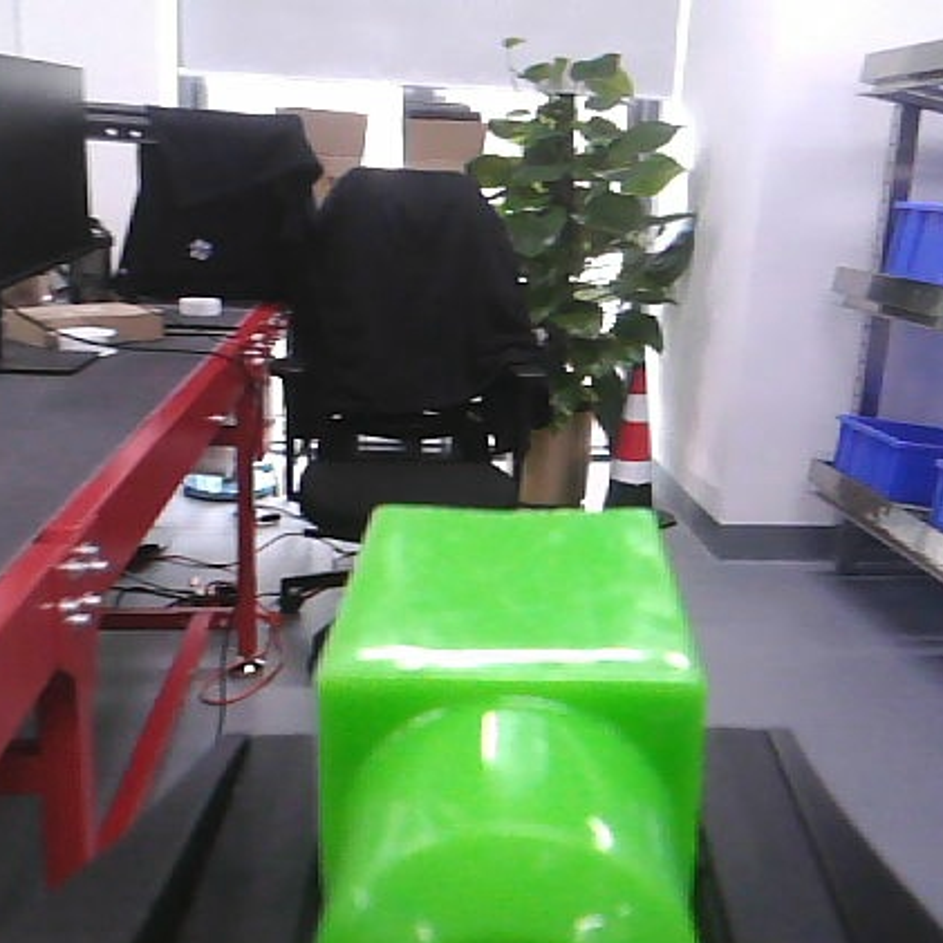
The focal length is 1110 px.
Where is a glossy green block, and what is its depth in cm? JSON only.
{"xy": [516, 693], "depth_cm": 8.9}
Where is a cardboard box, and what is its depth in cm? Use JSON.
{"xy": [32, 323], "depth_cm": 191.6}
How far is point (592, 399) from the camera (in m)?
3.450
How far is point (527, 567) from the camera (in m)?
0.106
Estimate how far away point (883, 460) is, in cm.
273.9
